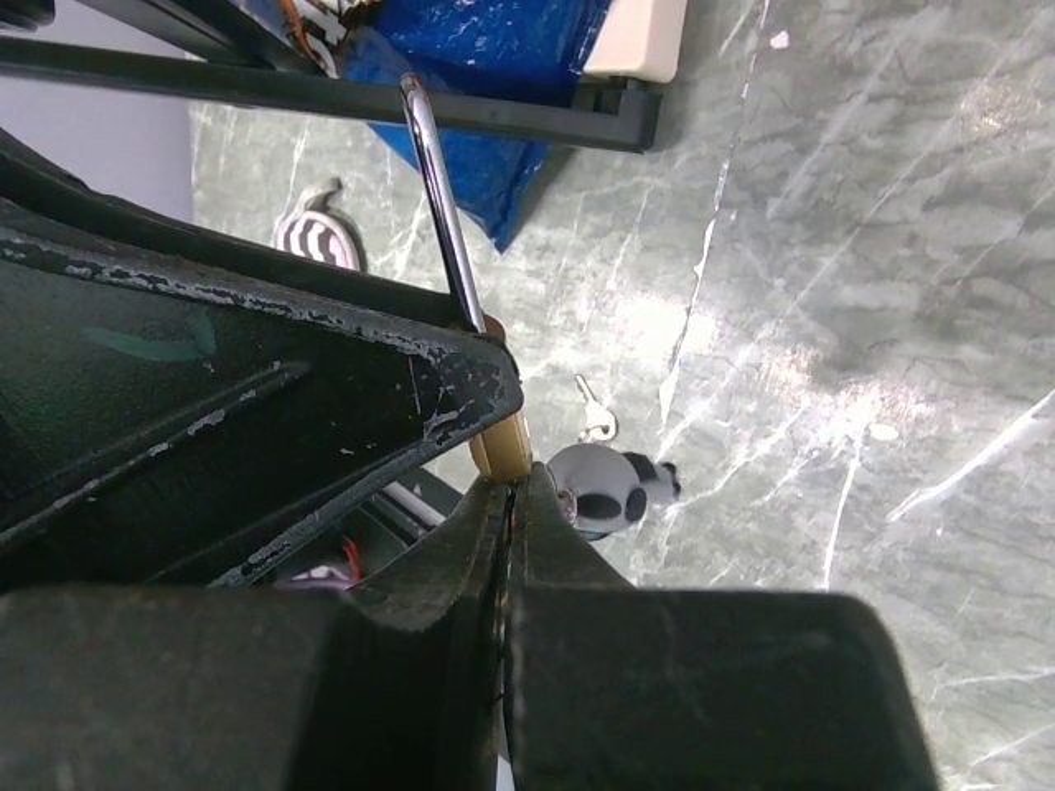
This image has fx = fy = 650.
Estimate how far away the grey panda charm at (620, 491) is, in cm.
17.0
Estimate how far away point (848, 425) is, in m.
0.236
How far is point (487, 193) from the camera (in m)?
0.311
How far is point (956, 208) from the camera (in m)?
0.201
